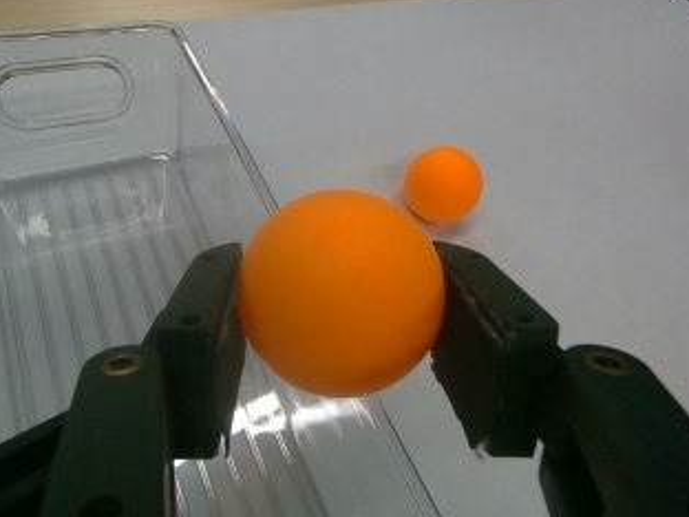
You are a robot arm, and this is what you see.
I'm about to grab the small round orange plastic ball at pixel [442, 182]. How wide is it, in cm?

3.8

